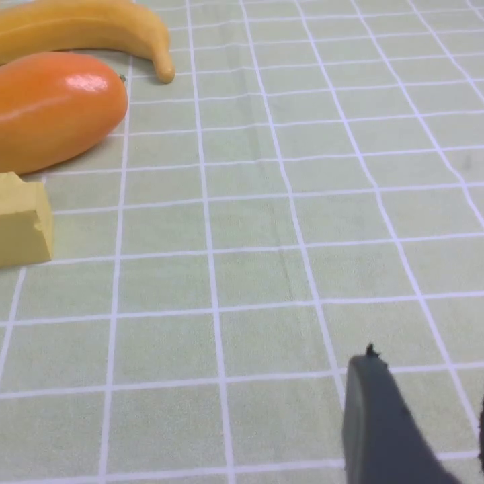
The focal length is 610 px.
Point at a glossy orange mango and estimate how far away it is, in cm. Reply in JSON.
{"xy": [37, 111], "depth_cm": 35.0}
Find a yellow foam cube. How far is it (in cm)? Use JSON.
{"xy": [8, 220], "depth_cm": 29.6}
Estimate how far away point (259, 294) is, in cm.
29.5
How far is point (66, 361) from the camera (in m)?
0.270
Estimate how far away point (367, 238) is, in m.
0.319
